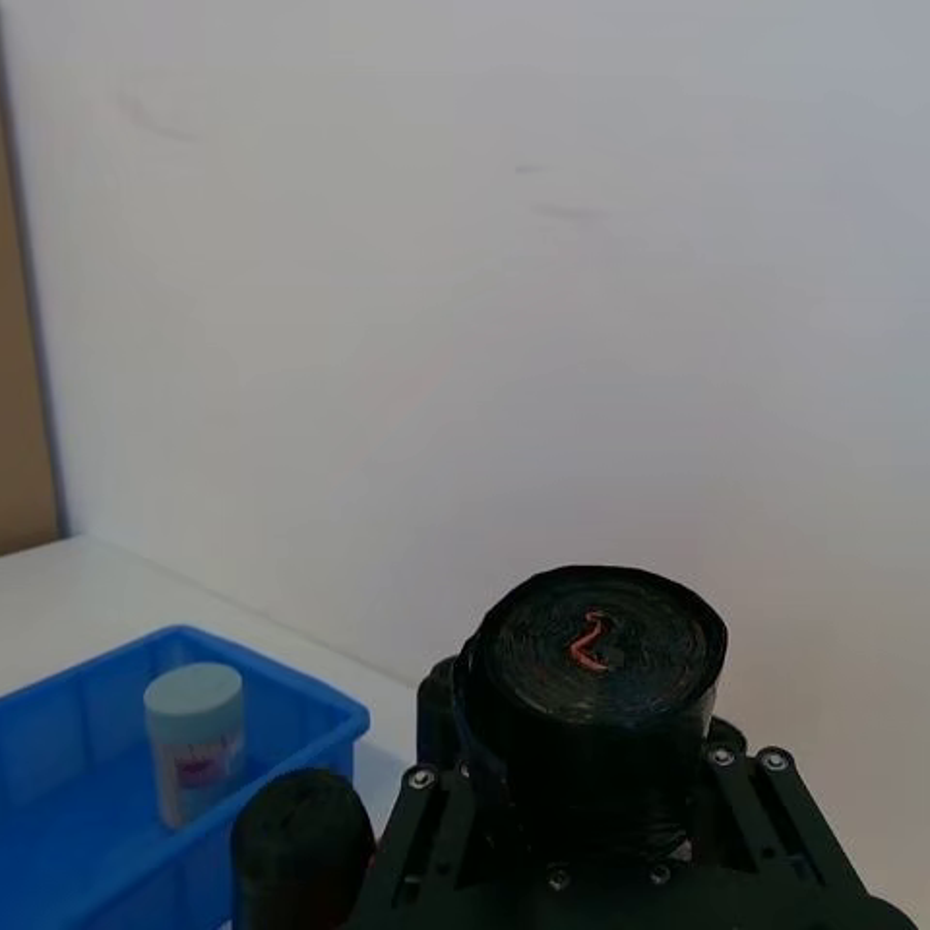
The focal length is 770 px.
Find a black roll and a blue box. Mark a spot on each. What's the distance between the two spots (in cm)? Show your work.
Black roll: at (588, 673), depth: about 12.8 cm
Blue box: at (66, 847), depth: about 40.6 cm
Offset across the image: about 32.4 cm
Depth offset = 40.6 - 12.8 = 27.8 cm
Total distance = sqrt(offset across the image^2 + depth offset^2) = sqrt(32.4^2 + 27.8^2) = 42.7 cm
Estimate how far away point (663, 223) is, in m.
0.389
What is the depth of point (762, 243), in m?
0.365
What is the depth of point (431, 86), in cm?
44.2
